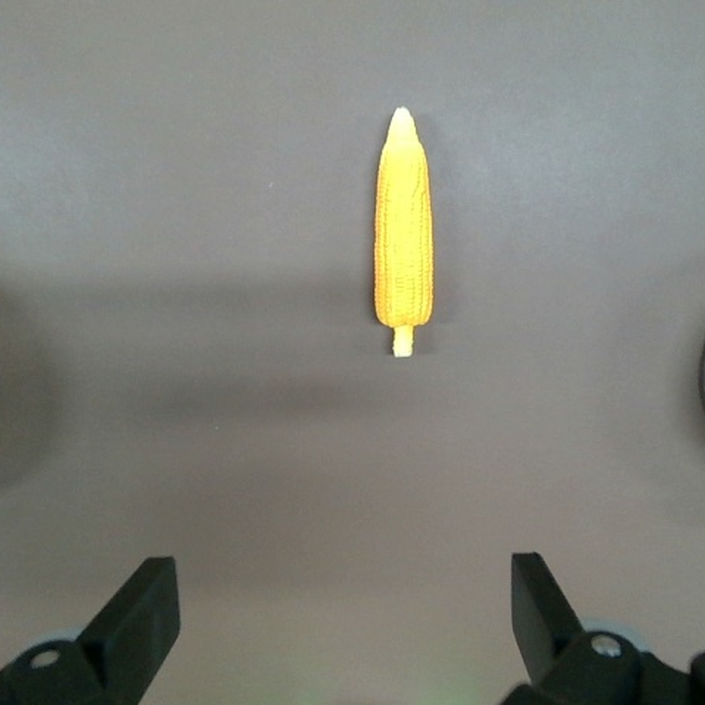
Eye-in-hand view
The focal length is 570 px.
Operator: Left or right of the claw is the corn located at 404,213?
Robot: Right.
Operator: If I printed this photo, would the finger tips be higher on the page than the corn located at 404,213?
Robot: No.
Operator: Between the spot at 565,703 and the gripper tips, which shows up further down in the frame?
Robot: The spot at 565,703.
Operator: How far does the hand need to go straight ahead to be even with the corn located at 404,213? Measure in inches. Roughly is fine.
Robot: Approximately 13 in.
